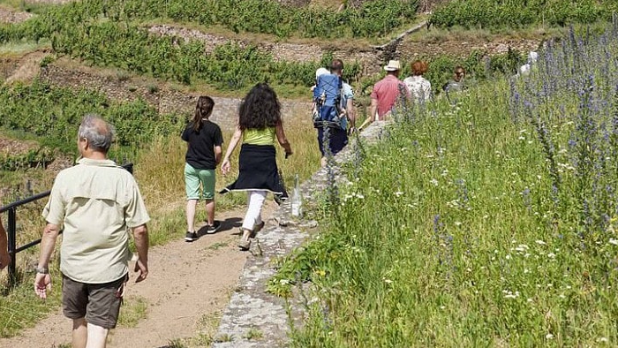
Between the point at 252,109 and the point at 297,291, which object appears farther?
the point at 252,109

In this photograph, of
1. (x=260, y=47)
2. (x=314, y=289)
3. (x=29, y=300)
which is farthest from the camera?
(x=260, y=47)

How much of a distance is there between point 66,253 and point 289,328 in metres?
1.63

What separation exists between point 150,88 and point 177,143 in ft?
49.1

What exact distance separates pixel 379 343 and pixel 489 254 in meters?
0.87

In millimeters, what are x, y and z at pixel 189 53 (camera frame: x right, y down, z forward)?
(-4753, -4784, 29906)

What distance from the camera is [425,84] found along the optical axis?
10.5 meters

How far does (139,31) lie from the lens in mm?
31967

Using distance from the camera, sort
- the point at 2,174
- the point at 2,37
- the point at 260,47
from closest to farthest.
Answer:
the point at 2,174, the point at 260,47, the point at 2,37

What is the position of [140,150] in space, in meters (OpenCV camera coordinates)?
(-3.92, -0.55, 17.48)

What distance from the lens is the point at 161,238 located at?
904 centimetres

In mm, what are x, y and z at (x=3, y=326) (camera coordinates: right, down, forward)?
(-2541, 1265, 6175)

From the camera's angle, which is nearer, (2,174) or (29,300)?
(29,300)

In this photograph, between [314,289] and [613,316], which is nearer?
[613,316]

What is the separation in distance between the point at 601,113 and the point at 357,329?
104 inches

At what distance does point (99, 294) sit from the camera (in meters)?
4.51

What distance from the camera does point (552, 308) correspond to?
3.15 metres

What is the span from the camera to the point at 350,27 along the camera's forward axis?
28.9m

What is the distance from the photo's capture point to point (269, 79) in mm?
27159

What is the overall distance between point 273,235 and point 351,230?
0.77 metres

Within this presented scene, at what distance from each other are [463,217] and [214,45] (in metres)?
26.6

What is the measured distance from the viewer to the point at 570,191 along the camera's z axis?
13.8 ft

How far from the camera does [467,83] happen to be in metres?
10.1
